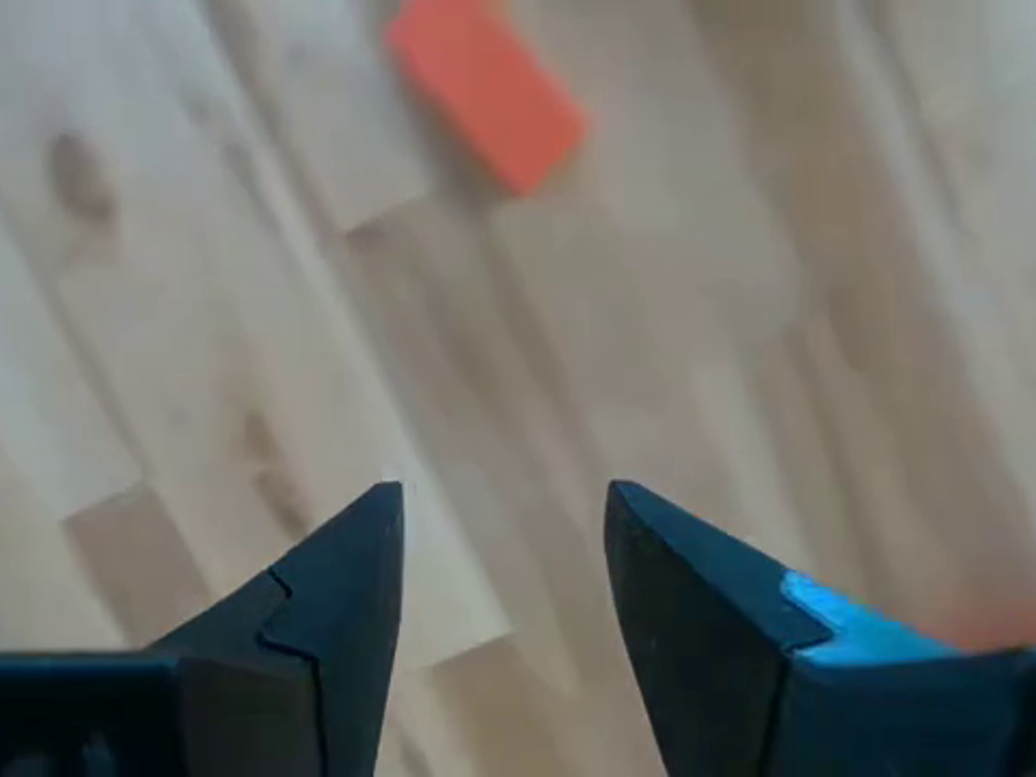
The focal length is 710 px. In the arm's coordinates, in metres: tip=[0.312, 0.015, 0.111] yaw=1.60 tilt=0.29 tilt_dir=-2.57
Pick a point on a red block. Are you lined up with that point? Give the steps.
Red block: pixel (484, 91)
Going straight down, the gripper lands at: (537, 411)
Error right in the image: about -0.016 m
Error up in the image: about 0.095 m
Image right, in the arm's axes = (cos(yaw), sin(yaw)) = (cos(1.60), sin(1.60)) = (-0.029, 1.000)
Image up, in the arm's axes = (-sin(yaw), cos(yaw)) = (-1.000, -0.029)
Move = error right * image right + error up * image up = -0.016 * (-0.029, 1.000) + 0.095 * (-1.000, -0.029) = (-0.095, -0.019) m
Target = tip + move = (0.312, 0.015) + (-0.095, -0.019) = (0.217, -0.004) m
Length of the move = sqrt((-0.095)^2 + (-0.019)^2) = 0.097 m
Lined up (within 0.02 m)? 0.097 >= 0.02, so no
